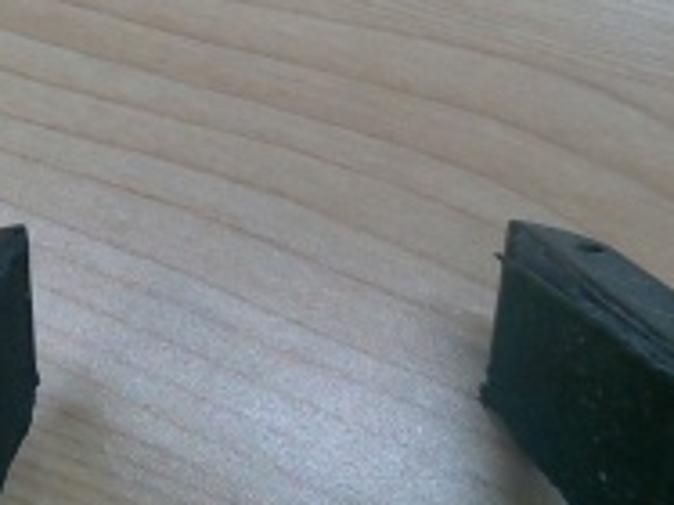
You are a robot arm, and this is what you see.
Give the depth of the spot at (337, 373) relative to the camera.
11.2 centimetres.
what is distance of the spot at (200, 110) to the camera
13.5 centimetres.
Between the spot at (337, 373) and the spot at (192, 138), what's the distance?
4.8 centimetres.
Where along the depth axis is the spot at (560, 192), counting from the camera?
12.9 centimetres.
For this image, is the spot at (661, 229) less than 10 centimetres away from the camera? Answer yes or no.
No.
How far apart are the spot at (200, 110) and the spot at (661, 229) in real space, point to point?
7.5 centimetres.
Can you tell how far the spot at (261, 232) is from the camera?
12.3 centimetres.
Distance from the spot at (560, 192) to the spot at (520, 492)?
4.8 centimetres.
